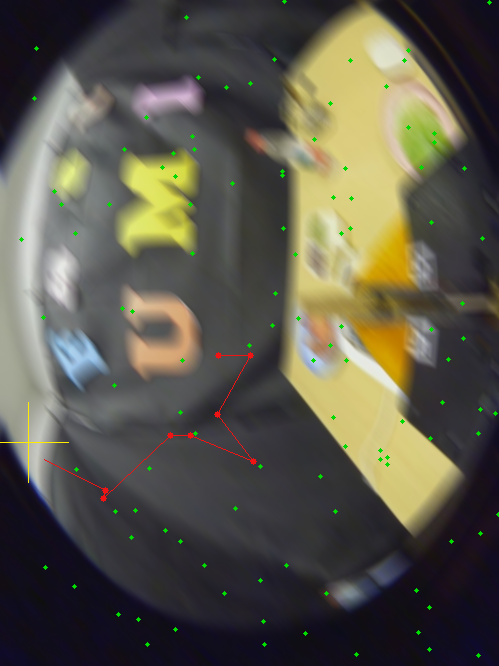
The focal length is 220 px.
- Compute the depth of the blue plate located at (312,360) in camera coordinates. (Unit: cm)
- Roughly 60.8 cm
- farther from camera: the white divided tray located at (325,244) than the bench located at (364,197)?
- Yep
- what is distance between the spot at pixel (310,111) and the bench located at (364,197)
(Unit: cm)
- Roughly 29.6 cm
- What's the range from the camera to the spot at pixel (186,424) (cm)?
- Roughly 80.5 cm
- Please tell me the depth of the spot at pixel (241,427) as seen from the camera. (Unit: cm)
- Roughly 84.2 cm
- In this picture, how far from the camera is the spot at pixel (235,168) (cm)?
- Roughly 65.7 cm
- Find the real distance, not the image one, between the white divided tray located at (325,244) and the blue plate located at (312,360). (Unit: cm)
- Roughly 31.7 cm
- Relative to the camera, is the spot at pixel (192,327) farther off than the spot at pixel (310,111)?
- Yep
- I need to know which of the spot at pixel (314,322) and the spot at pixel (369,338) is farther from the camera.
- The spot at pixel (314,322)
